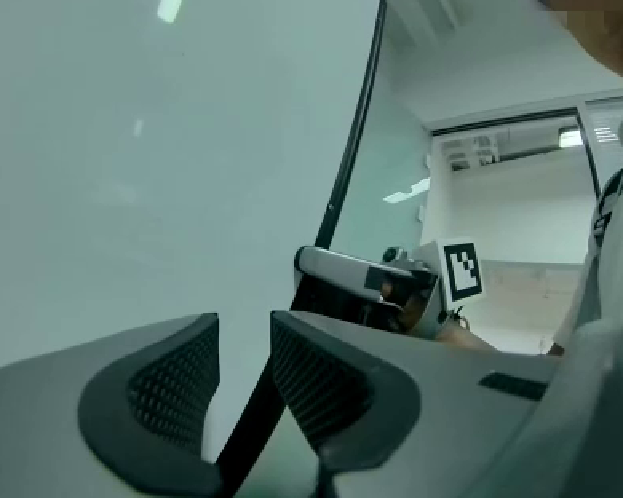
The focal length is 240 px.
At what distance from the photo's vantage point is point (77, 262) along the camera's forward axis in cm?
12.3

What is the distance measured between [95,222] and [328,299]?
0.756 ft

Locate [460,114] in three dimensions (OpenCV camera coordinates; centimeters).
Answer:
(92.2, -72.7, 124.2)

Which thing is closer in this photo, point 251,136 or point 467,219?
point 251,136

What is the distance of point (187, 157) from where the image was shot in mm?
170

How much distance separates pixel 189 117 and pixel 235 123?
1.80 inches

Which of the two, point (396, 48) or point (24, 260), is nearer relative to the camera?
point (24, 260)

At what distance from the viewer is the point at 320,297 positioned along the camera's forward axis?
269 millimetres

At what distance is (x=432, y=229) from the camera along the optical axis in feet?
7.250

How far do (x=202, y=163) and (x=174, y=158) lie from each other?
0.025 metres

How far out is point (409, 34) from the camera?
1.475 m

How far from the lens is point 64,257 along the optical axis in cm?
11.6

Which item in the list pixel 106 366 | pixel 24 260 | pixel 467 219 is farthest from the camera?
pixel 467 219

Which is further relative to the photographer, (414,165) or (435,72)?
(435,72)

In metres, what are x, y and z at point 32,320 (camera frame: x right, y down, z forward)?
(-0.194, 0.067, 0.104)

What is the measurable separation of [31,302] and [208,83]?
0.237 meters

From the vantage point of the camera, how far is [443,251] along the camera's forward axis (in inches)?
8.77

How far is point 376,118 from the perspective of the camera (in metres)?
1.058

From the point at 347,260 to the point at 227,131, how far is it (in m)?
0.158

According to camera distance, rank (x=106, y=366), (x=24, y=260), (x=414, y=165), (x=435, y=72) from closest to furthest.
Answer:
(x=106, y=366)
(x=24, y=260)
(x=414, y=165)
(x=435, y=72)

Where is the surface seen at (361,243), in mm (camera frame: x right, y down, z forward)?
(198, -20, 983)

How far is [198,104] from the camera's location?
167mm

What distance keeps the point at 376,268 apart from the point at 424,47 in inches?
87.69
